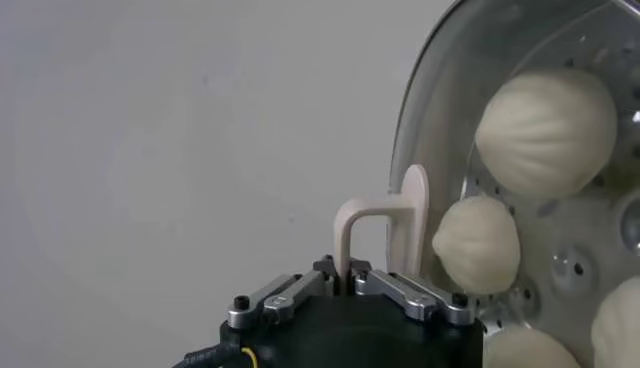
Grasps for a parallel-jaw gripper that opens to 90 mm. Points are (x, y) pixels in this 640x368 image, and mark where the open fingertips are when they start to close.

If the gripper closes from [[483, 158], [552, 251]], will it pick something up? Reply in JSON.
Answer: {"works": false, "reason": "slips"}

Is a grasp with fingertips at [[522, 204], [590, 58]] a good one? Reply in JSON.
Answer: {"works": true}

